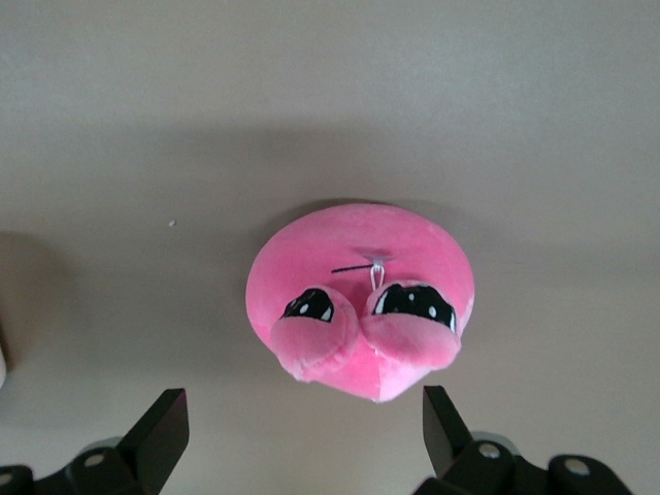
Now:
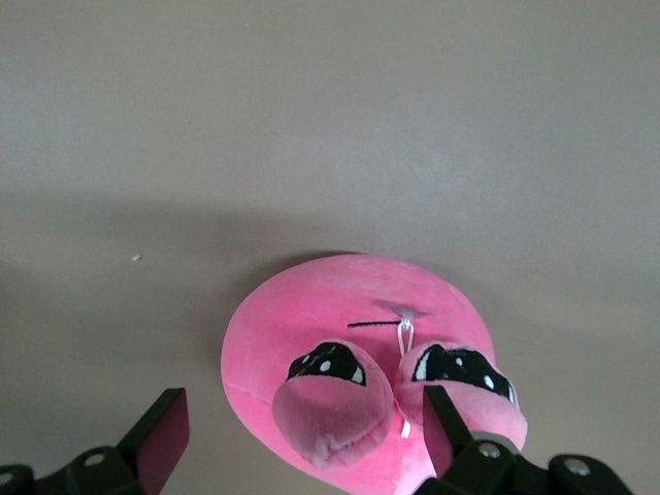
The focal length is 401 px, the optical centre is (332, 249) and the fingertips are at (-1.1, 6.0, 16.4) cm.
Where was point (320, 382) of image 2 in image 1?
[297, 322]
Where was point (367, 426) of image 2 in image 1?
[329, 351]
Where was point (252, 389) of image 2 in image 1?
[266, 324]
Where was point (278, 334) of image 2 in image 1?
[280, 282]
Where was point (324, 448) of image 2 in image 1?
[299, 367]
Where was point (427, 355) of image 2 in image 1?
[386, 293]
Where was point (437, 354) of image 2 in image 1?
[394, 292]
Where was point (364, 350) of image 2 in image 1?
[339, 292]
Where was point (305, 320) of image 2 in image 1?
[299, 269]
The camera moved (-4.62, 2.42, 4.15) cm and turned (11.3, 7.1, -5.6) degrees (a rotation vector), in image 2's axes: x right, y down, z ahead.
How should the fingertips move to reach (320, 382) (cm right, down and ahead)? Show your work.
Same point in image 1: (297, 322)
Lens distortion: small
With the camera's turn undone = (297, 322) rotated by (-11.3, -7.1, 5.6) degrees = (231, 404)
Shift in x = 231 − 320 = -89 px
Pixels from centre = 231 − 332 = -101 px
Depth = (focal length × move right − pixels from centre × move ahead) ÷ shift = (401 × (-4.62) − (-101) × 4.15) ÷ (-89) = (-1852.62 − (-419.15)) ÷ (-89) = -1433.47 ÷ (-89) = 16.1 cm
Right of the camera = (x − centre x) × depth ÷ focal length = (320 − 332) × 16.1 ÷ 401 = -0.5 cm
Down from the camera = (y − centre y) × depth ÷ focal length = (382 − 249) × 16.1 ÷ 401 = 5.3 cm
Offset = (right, down, depth) − fingertips = (-0.5, 5.3, 16.1) − (-1.1, 6.0, 16.4) = (0.6, -0.7, -0.3) cm
Between the fingers? yes
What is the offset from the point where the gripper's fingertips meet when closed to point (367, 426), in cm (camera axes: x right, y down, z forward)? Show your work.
Same point in image 1: (329, 351)
Lens distortion: small
With the camera's turn undone = (329, 351) rotated by (-11.3, -7.1, 5.6) degrees = (262, 439)
Shift in x = 262 − 367 = -105 px
Pixels from centre = 262 − 332 = -70 px
Depth = (focal length × move right − pixels from centre × move ahead) ÷ shift = (401 × (-4.62) − (-70) × 4.15) ÷ (-105) = (-1852.62 − (-290.5)) ÷ (-105) = -1562.12 ÷ (-105) = 14.9 cm
Right of the camera = (x − centre x) × depth ÷ focal length = (367 − 332) × 14.9 ÷ 401 = 1.3 cm
Down from the camera = (y − centre y) × depth ÷ focal length = (426 − 249) × 14.9 ÷ 401 = 6.6 cm
Offset = (right, down, depth) − fingertips = (1.3, 6.6, 14.9) − (-1.1, 6.0, 16.4) = (2.4, 0.6, -1.5) cm
Between the fingers? maybe
